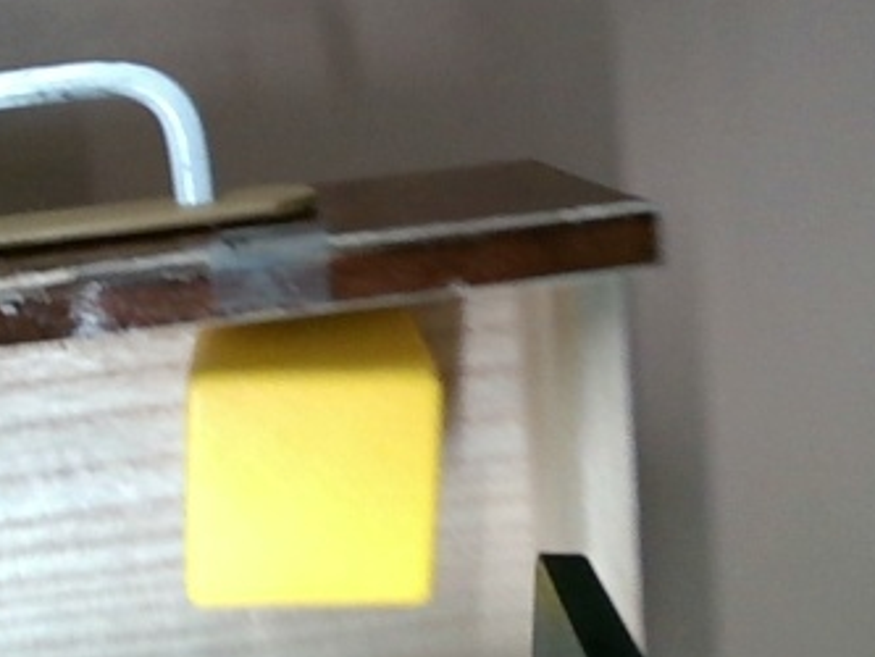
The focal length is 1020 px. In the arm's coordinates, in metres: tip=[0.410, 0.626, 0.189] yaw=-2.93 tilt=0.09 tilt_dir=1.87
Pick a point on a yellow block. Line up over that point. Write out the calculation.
Yellow block: pixel (314, 413)
Where the gripper would land: (252, 480)
Error right in the image ≈ 0.012 m
Error up in the image ≈ 0.014 m
Image right, in the arm's axes = (cos(yaw), sin(yaw)) = (cos(-2.93), sin(-2.93)) = (-0.978, -0.210)
Image up, in the arm's axes = (-sin(yaw), cos(yaw)) = (0.210, -0.978)
Move = error right · image right + error up · image up = 0.012 · (-0.978, -0.210) + 0.014 · (0.210, -0.978) = (-0.009, -0.016) m
Target = tip + move = (0.410, 0.626) + (-0.009, -0.016) = (0.401, 0.610) m
Distance to move = √((-0.009)² + (-0.016)²) = 0.018 m
Lined up before moving (within 0.02 m)? 0.018 < 0.02, so yes
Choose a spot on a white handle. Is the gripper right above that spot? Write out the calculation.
White handle: pixel (38, 85)
Where the gripper would land: (252, 480)
Error right in the image ≈ -0.040 m
Error up in the image ≈ 0.075 m
Image right, in the arm's axes = (cos(yaw), sin(yaw)) = (cos(-2.93), sin(-2.93)) = (-0.978, -0.210)
Image up, in the arm's axes = (-sin(yaw), cos(yaw)) = (0.210, -0.978)
Move = error right · image right + error up · image up = -0.040 · (-0.978, -0.210) + 0.075 · (0.210, -0.978) = (0.055, -0.065) m
Target = tip + move = (0.410, 0.626) + (0.055, -0.065) = (0.465, 0.561) m
Distance to move = √(0.055² + (-0.065)²) = 0.085 m
Lined up (within 0.02 m)? 0.085 ≥ 0.02, so no
